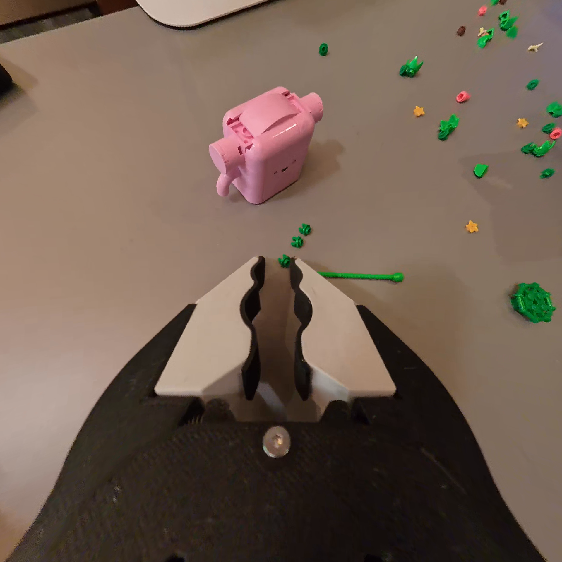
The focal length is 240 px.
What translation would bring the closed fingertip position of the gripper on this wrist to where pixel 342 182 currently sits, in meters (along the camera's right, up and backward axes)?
(0.048, 0.062, -0.031)

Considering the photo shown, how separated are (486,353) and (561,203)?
167 mm

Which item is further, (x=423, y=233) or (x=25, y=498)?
(x=423, y=233)

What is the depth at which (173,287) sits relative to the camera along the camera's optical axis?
14.6cm

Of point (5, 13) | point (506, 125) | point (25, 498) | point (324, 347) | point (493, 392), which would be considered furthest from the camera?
point (506, 125)

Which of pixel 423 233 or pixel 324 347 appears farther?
pixel 423 233

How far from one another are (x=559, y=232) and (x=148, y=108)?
13.72 inches

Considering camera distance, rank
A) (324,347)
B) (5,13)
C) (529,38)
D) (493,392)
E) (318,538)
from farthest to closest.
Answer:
1. (529,38)
2. (5,13)
3. (493,392)
4. (324,347)
5. (318,538)

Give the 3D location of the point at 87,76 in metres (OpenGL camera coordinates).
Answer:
(-0.144, 0.151, -0.175)

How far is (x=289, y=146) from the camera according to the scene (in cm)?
13.3

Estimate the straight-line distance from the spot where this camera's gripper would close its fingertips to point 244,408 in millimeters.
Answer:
91

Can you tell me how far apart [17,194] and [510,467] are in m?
0.350

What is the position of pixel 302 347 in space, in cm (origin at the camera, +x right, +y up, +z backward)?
(0.7, -2.2, -7.6)

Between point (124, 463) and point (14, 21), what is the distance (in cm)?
31.6

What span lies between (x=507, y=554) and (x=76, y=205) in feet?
0.727

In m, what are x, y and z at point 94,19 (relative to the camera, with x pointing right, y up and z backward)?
(-0.150, 0.209, -0.189)

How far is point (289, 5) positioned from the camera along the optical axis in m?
0.226

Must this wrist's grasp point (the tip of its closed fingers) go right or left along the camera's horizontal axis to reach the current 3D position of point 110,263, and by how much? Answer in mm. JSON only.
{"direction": "left", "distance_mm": 104}

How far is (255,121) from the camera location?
0.124 m

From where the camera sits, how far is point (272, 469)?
4.6cm

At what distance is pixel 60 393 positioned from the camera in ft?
0.407

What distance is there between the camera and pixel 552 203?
209 millimetres

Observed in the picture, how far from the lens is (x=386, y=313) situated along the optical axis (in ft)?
0.531

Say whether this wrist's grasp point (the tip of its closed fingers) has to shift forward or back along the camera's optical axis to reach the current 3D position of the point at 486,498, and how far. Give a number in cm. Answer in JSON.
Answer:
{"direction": "back", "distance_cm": 10.7}

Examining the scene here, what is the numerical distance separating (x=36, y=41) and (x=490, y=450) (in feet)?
1.393

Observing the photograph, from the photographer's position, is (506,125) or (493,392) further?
(506,125)

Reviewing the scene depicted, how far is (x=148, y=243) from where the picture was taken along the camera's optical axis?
0.151 meters
